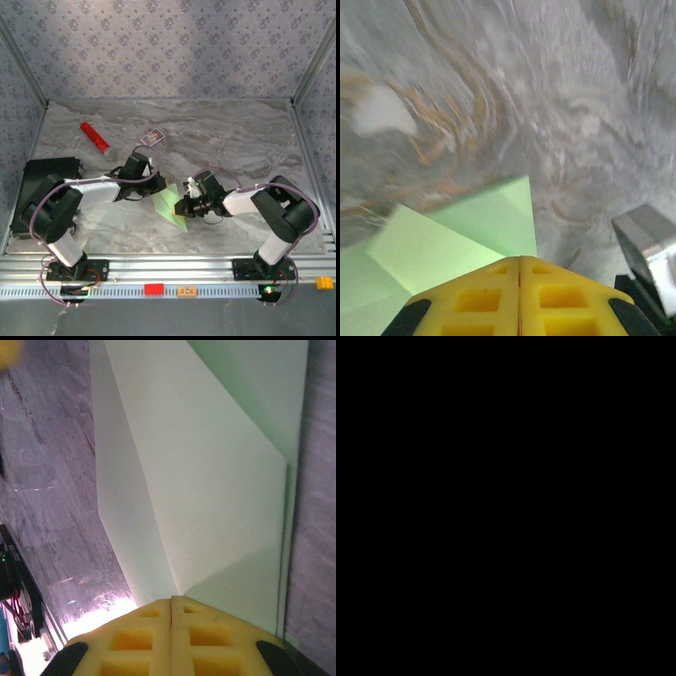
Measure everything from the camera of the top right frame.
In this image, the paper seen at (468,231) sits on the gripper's left.
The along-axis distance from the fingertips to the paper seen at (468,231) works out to 1.2 inches.
